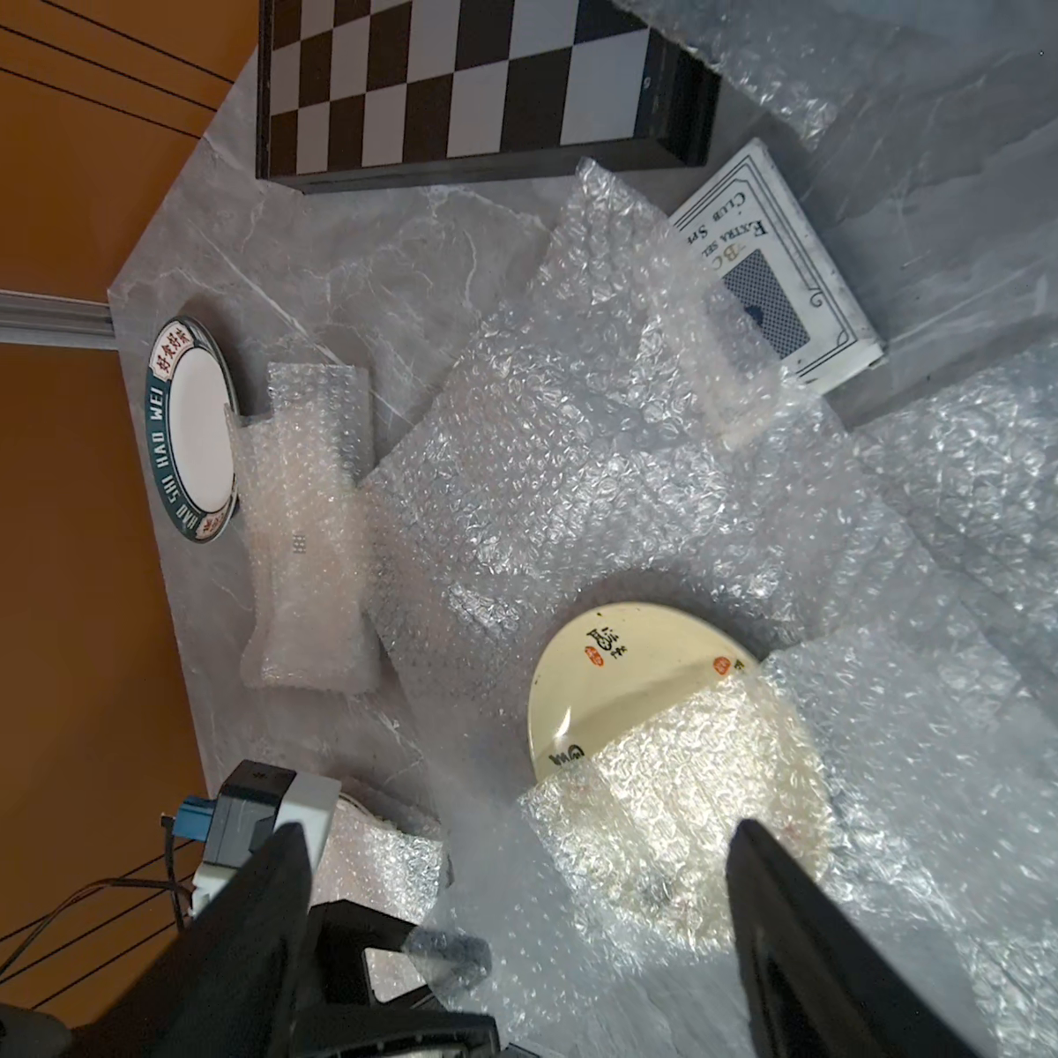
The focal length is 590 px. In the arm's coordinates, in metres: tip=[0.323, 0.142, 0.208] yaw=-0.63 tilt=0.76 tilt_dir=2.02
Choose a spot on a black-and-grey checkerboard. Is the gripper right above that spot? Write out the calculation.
Black-and-grey checkerboard: pixel (404, 90)
Going straight down, the gripper lands at: (831, 602)
Offset right in the image ≈ -0.213 m
Offset up in the image ≈ 0.232 m
Image right, in the arm's axes = (cos(yaw), sin(yaw)) = (cos(-0.63), sin(-0.63)) = (0.808, -0.589)
Image up, in the arm's axes = (-sin(yaw), cos(yaw)) = (0.589, 0.808)
Move = offset right * image right + offset up * image up = -0.213 * (0.808, -0.589) + 0.232 * (0.589, 0.808) = (-0.035, 0.313) m
New position = tip + move = (0.323, 0.142) + (-0.035, 0.313) = (0.288, 0.455) m
Distance to move = sqrt((-0.035)^2 + 0.313^2) = 0.315 m
Lined up (within 0.02 m)? 0.315 >= 0.02, so no
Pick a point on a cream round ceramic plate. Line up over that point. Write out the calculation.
Cream round ceramic plate: pixel (633, 655)
Going straight down, the gripper lands at: (831, 602)
Offset right in the image ≈ -0.089 m
Offset up in the image ≈ -0.041 m
Image right, in the arm's axes = (cos(yaw), sin(yaw)) = (cos(-0.63), sin(-0.63)) = (0.808, -0.589)
Image up, in the arm's axes = (-sin(yaw), cos(yaw)) = (0.589, 0.808)
Move = offset right * image right + offset up * image up = -0.089 * (0.808, -0.589) + (-0.041) * (0.589, 0.808) = (-0.096, 0.019) m
New position = tip + move = (0.323, 0.142) + (-0.096, 0.019) = (0.227, 0.161) m
Distance to move = sqrt((-0.096)^2 + 0.019^2) = 0.098 m
Lined up to begin with (within 0.02 m)? 0.098 >= 0.02, so no
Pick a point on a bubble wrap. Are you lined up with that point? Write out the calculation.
Bubble wrap: pixel (303, 450)
Going straight down, the gripper lands at: (831, 602)
Offset right in the image ≈ -0.323 m
Offset up in the image ≈ 0.053 m
Image right, in the arm's axes = (cos(yaw), sin(yaw)) = (cos(-0.63), sin(-0.63)) = (0.808, -0.589)
Image up, in the arm's axes = (-sin(yaw), cos(yaw)) = (0.589, 0.808)
Move = offset right * image right + offset up * image up = -0.323 * (0.808, -0.589) + 0.053 * (0.589, 0.808) = (-0.230, 0.233) m
New position = tip + move = (0.323, 0.142) + (-0.230, 0.233) = (0.093, 0.375) m
Distance to move = sqrt((-0.230)^2 + 0.233^2) = 0.327 m
Lined up (within 0.02 m)? 0.327 >= 0.02, so no
